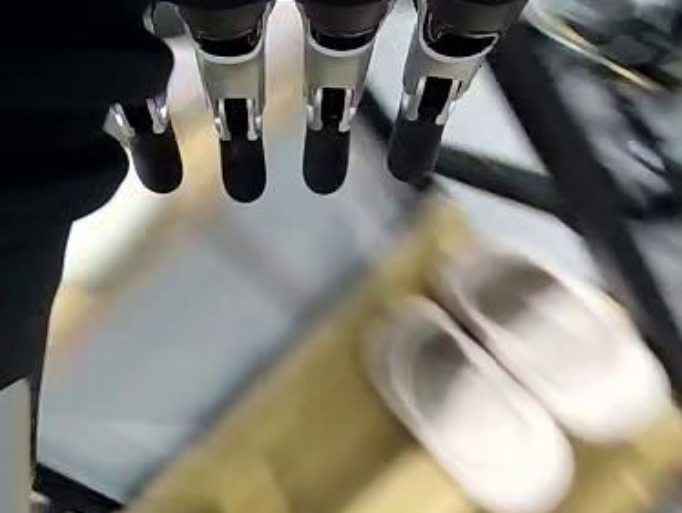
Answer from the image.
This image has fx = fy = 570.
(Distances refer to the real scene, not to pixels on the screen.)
Question: How distant is pixel [500, 267] from pixel [529, 409]?
Answer: 0.131 m

Question: With pixel [500, 267] as zero, what's the depth of pixel [279, 481]?
Answer: 0.087 m

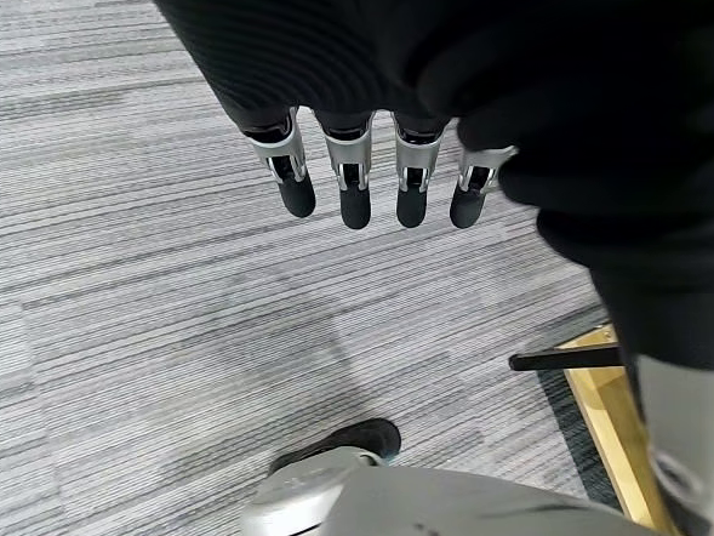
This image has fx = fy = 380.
Question: How distant is pixel [685, 197] from pixel [441, 243]?
Answer: 0.596 m

Question: With pixel [685, 197] as zero, what's the depth of pixel [383, 255]?
Answer: 0.552 m

